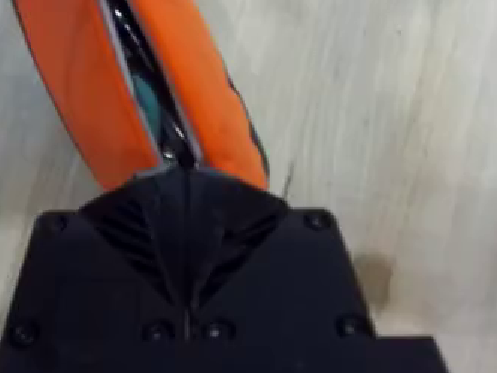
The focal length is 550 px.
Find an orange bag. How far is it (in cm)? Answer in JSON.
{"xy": [120, 39], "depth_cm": 21.6}
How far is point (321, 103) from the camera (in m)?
0.31
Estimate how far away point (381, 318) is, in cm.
29.4
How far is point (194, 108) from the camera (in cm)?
22.5
